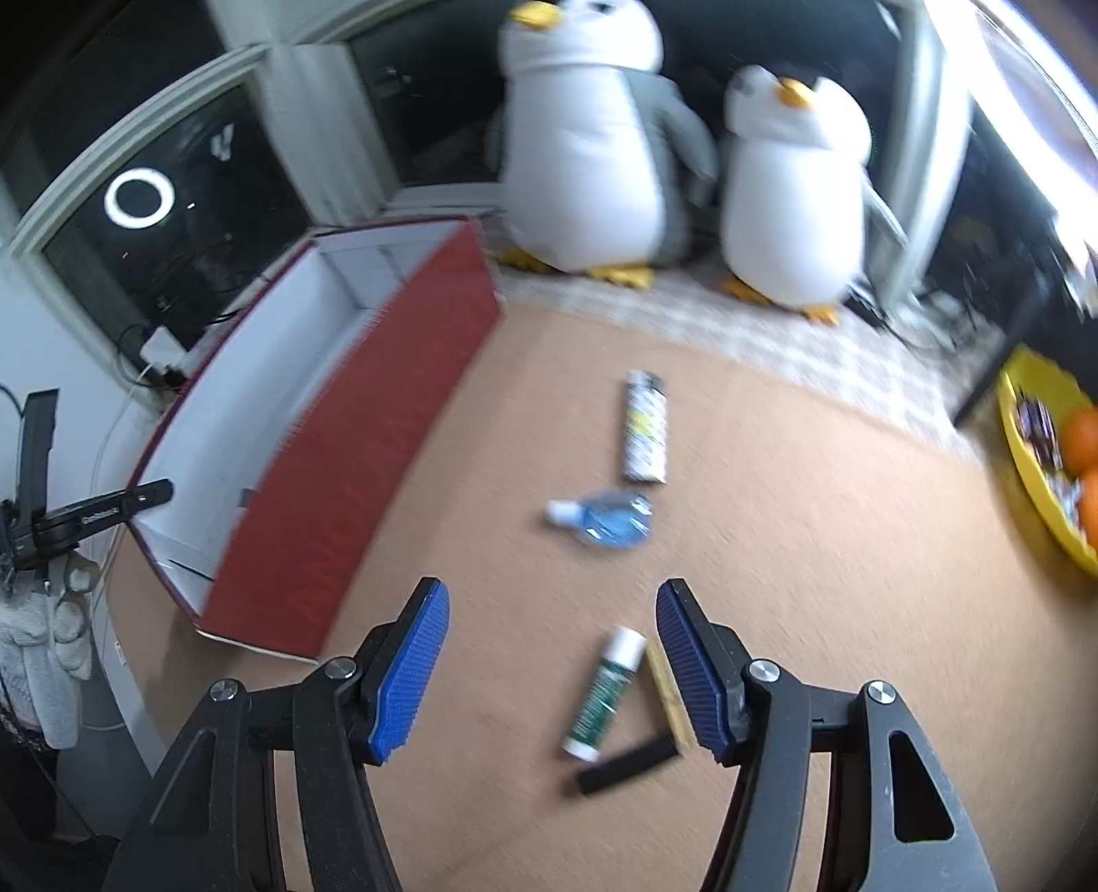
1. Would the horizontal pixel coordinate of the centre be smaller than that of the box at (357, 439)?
No.
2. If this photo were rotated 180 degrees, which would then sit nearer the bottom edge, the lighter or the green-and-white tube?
The lighter.
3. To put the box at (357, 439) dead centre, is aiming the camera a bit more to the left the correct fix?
Yes.
